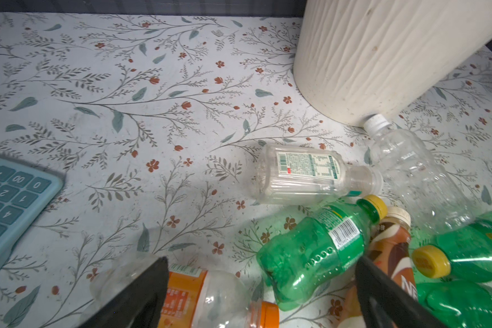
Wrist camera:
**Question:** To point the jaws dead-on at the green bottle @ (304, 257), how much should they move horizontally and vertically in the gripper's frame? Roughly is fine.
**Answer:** The gripper should go 4cm right and 6cm down.

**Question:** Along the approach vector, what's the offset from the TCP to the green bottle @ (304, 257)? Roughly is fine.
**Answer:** The green bottle @ (304, 257) is 6cm ahead.

